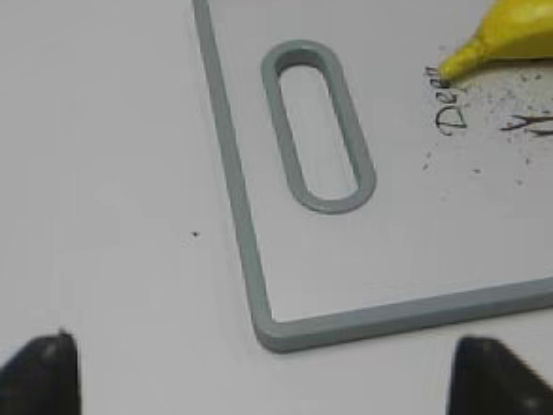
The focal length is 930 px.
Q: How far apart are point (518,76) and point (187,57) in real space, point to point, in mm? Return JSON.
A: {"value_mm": 158}
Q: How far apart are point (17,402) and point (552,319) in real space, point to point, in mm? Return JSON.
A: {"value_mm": 302}
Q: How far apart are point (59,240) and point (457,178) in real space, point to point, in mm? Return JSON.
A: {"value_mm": 172}
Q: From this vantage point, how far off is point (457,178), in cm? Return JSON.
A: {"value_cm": 40.2}
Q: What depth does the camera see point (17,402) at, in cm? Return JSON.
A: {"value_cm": 9.7}
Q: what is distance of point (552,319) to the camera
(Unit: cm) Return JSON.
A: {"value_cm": 36.7}
